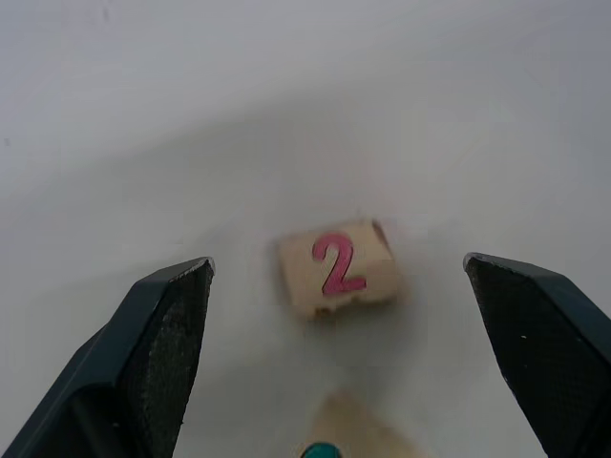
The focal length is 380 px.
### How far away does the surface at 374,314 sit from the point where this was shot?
119 mm.

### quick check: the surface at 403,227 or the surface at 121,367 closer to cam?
The surface at 121,367.

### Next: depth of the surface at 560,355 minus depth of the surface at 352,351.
-48 mm.

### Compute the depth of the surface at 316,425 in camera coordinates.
104 mm.

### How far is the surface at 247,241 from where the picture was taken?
133 mm.

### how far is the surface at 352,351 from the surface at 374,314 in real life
14 mm.

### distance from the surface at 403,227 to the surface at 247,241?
55 mm.

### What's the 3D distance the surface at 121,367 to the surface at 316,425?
66 mm.

